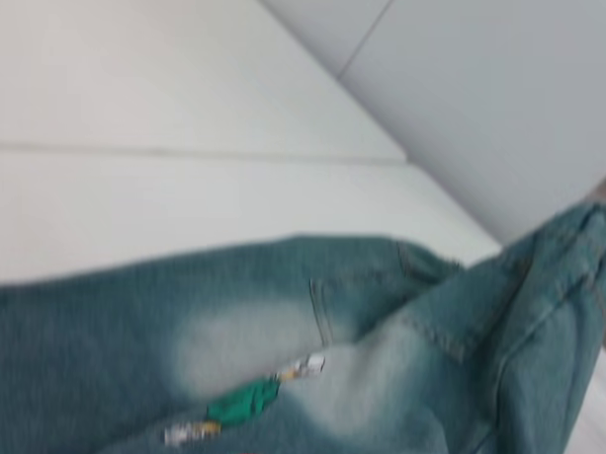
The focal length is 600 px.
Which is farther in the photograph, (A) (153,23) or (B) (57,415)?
(A) (153,23)

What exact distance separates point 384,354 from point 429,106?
1.866 ft

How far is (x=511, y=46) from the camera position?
80.9 cm

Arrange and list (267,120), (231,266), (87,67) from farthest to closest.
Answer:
1. (267,120)
2. (87,67)
3. (231,266)

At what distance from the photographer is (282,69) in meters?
0.824

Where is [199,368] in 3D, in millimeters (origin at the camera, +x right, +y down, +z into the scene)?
(-55, 76, 321)

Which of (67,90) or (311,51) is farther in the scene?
(311,51)

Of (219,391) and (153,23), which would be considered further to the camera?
(153,23)

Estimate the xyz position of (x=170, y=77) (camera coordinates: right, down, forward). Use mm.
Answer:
(-129, -146, 590)

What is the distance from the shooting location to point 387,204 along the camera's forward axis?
2.223ft

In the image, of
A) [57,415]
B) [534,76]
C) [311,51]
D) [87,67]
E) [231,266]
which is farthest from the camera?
[311,51]

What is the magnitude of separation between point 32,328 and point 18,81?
0.227 meters

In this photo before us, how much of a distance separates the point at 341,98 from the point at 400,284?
45.3 cm

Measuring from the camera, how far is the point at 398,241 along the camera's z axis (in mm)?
565

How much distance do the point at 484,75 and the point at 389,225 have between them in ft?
1.054

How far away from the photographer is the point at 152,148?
0.472 meters

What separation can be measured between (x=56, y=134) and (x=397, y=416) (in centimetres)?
28.9

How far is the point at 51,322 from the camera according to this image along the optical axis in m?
0.290

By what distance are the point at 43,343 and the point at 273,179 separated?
0.310m

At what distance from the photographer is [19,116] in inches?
15.85

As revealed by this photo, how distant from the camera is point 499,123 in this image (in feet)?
2.720

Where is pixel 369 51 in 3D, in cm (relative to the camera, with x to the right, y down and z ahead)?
(10.0, -26.6, 91.9)

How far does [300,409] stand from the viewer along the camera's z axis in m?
0.333
